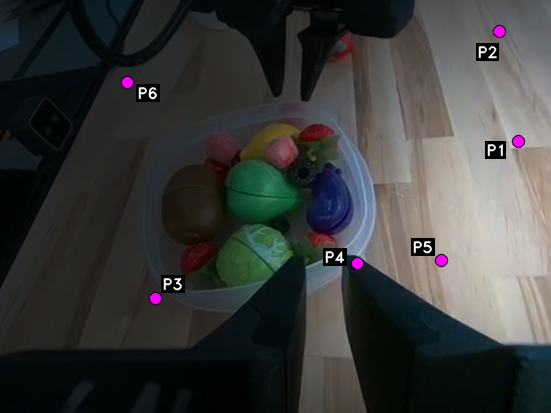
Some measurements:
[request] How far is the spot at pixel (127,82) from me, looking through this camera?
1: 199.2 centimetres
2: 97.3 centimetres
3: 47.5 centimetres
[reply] 3: 47.5 centimetres
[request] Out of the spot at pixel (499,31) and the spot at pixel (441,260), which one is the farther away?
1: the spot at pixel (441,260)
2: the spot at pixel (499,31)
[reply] 2: the spot at pixel (499,31)
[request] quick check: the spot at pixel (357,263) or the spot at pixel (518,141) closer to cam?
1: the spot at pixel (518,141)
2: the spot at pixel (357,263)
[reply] 2: the spot at pixel (357,263)
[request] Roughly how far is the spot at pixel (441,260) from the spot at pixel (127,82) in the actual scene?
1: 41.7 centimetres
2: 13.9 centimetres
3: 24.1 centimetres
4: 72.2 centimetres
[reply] 1: 41.7 centimetres
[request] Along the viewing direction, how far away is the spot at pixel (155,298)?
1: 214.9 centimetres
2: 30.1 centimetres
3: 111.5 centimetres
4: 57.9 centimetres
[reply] 2: 30.1 centimetres
